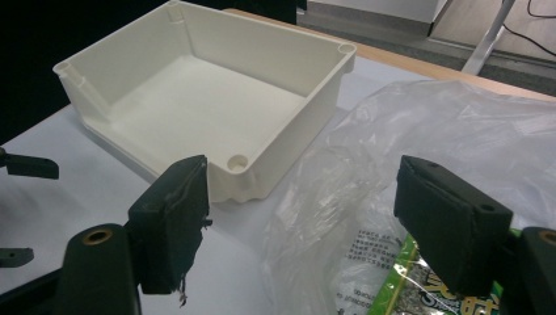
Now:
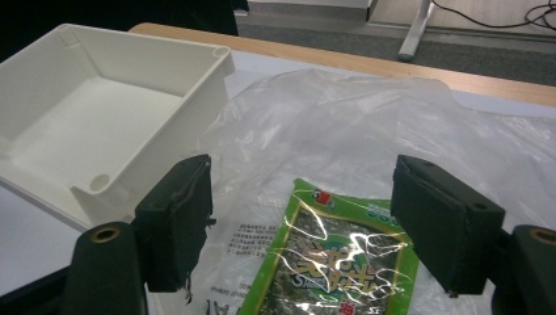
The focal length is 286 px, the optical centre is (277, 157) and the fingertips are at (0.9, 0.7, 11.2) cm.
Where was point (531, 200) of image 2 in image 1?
out of view
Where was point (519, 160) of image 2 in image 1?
out of view
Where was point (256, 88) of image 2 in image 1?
[391, 91]
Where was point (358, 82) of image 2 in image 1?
[515, 101]
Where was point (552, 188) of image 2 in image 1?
out of view
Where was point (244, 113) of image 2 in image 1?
[377, 115]
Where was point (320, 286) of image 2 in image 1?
[451, 310]
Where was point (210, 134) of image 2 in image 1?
[341, 131]
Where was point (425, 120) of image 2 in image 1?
out of view
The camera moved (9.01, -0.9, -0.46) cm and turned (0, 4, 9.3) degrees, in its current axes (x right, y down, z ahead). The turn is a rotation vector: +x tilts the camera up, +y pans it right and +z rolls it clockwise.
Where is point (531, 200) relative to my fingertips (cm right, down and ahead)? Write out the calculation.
Match in image 1: out of view, so can't triangulate
Depth by eye ≈ 19.7 cm
Right of the camera ≈ 17.7 cm
Down from the camera ≈ 3.0 cm
Offset = (right, down, depth) - fingertips = (17.7, 3.0, 19.7) - (0.9, 0.7, 11.2) = (16.8, 2.3, 8.5) cm
Between the fingers? no
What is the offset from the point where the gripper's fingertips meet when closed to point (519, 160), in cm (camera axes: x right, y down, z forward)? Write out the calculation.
Match in image 1: out of view, so can't triangulate
Depth by eye ≈ 20.9 cm
Right of the camera ≈ 17.9 cm
Down from the camera ≈ 0.3 cm
Offset = (right, down, depth) - fingertips = (17.9, 0.3, 20.9) - (0.9, 0.7, 11.2) = (17.0, -0.4, 9.7) cm
Between the fingers? no
